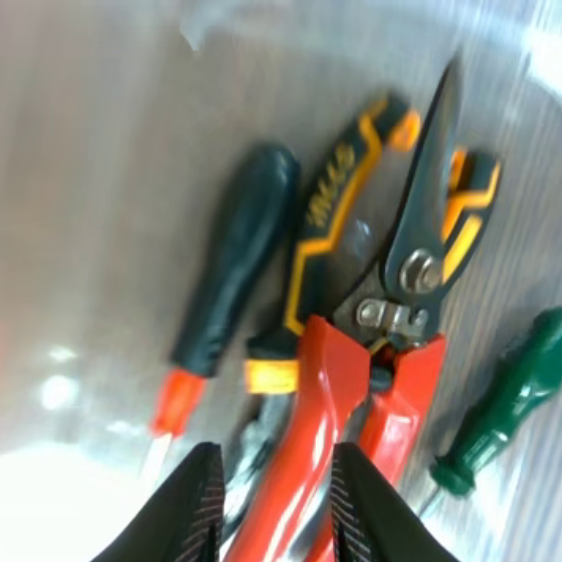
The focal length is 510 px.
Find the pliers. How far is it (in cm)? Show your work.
Position in the image: (370, 344)
Edge pixels: (287, 295), (445, 347)
Size in pixels = sqrt((445 - 287)^2 + (347 - 295)^2) = 166 px
Physical size: about 5.2 cm
Depth = focal length * physical size / size in pixels = 510 * 5.2 / 166 = 16.0 cm
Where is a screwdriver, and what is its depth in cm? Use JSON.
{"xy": [535, 362], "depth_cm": 16.5}
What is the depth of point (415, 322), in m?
0.15
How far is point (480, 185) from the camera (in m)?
0.15
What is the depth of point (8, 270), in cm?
16.4
